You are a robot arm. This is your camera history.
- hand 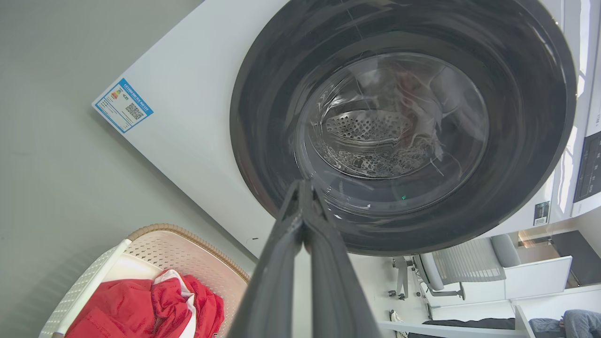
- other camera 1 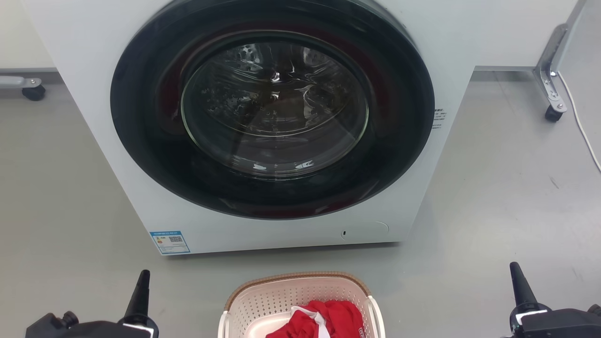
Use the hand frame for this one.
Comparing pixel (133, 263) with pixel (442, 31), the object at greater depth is pixel (133, 263).
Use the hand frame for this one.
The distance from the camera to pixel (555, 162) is 30.1 cm.
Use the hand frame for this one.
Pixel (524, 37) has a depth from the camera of 24.3 cm.
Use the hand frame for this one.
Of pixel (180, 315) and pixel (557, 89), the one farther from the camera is pixel (180, 315).
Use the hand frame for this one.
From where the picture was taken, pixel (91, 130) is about 44.4 cm away.
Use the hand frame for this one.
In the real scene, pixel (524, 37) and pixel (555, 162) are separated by 17.8 cm, point to point.
